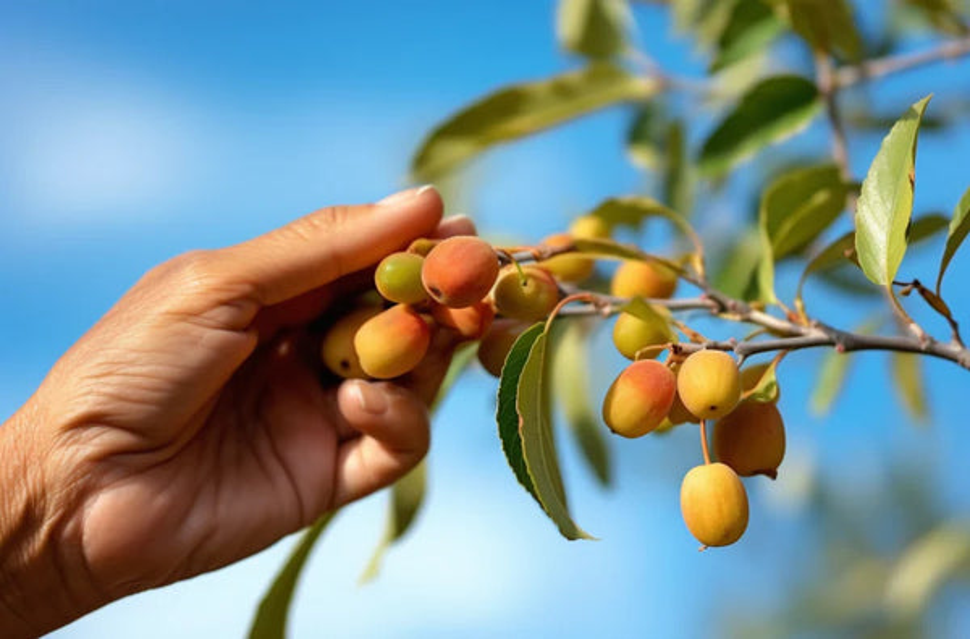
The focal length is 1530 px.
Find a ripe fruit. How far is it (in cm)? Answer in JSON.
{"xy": [713, 505], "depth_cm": 46.0}
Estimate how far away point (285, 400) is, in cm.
62.2
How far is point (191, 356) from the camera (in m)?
0.544
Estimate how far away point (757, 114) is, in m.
0.655
